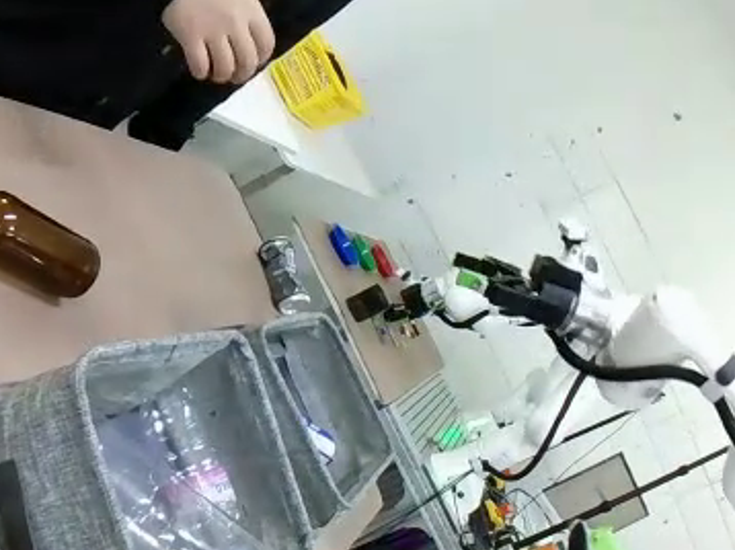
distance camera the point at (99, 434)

About 55.6 centimeters from the camera.

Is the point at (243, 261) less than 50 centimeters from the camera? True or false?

False.

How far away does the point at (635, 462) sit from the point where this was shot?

Maybe 331.2 centimeters.

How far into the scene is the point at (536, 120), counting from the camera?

The depth is 349.0 centimeters.

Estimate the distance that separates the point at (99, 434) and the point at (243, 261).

53.6 centimeters or so.

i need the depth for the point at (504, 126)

The depth is 353.4 centimeters.

